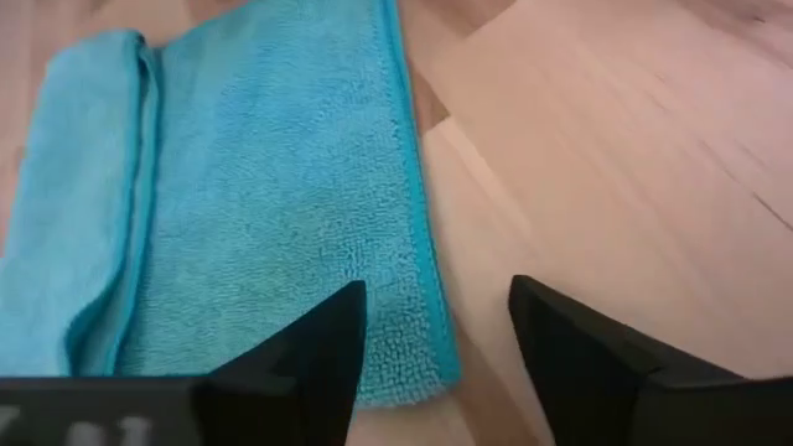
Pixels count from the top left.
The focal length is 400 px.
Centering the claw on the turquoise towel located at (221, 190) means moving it 7.9 cm left and 1.7 cm up.
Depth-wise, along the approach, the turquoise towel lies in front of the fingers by 5.1 cm.
